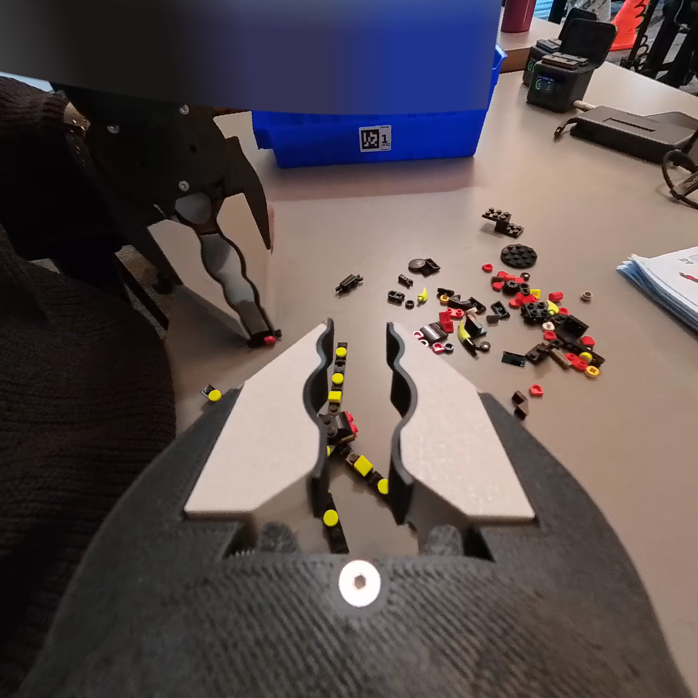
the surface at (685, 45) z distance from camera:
162 centimetres.
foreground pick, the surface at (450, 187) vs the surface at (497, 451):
The surface at (497, 451).
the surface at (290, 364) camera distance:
10 centimetres.
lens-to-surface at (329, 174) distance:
45 centimetres.
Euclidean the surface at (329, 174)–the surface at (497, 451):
45 centimetres.
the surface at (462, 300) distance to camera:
28 centimetres.
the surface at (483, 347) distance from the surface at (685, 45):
259 centimetres.
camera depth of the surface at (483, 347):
25 centimetres.
